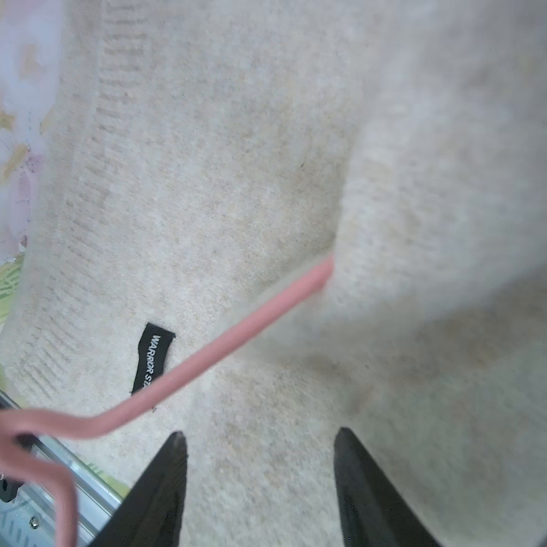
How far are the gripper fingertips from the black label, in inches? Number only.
4.1
